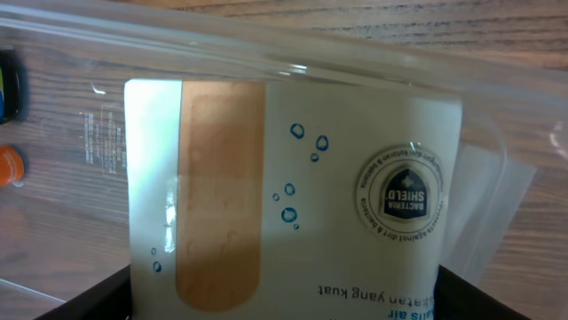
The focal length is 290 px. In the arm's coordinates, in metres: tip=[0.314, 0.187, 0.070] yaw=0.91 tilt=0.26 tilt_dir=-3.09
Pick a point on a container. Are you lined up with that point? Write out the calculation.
Container: pixel (87, 45)
Where the gripper would land: (305, 187)
Gap right in the image ≈ -0.140 m
Gap up in the image ≈ 0.084 m
Image right, in the arm's axes = (cos(yaw), sin(yaw)) = (cos(0.91), sin(0.91)) = (0.614, 0.790)
Image up, in the arm's axes = (-sin(yaw), cos(yaw)) = (-0.790, 0.614)
Move = gap right × image right + gap up × image up = -0.140 × (0.614, 0.790) + 0.084 × (-0.790, 0.614) = (-0.152, -0.059) m
New position = tip + move = (0.314, 0.187) + (-0.152, -0.059) = (0.162, 0.128) m
Distance to move = √((-0.152)² + (-0.059)²) = 0.163 m
Lined up (within 0.02 m)? 0.163 ≥ 0.02, so no
